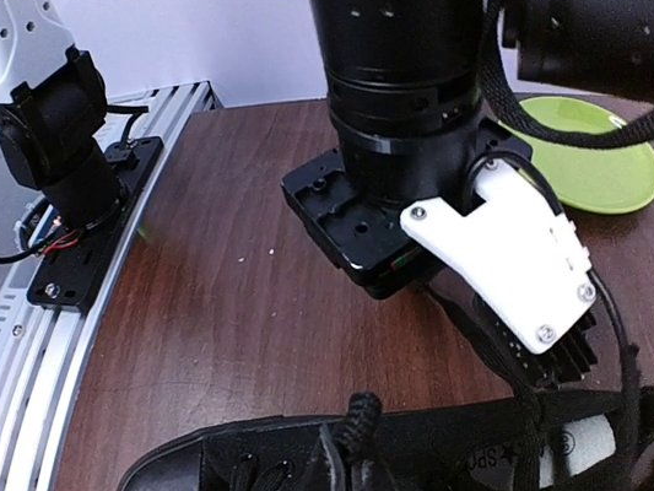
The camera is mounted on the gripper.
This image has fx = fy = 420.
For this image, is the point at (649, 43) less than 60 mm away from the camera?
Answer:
no
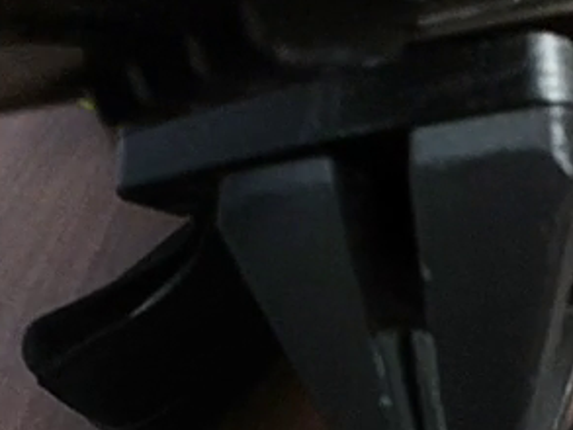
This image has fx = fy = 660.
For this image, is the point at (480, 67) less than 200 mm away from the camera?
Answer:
yes
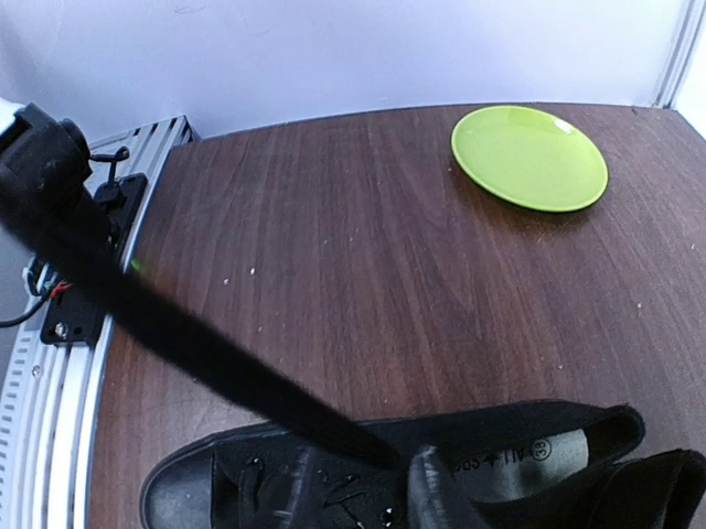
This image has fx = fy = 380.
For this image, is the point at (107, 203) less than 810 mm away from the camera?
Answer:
yes
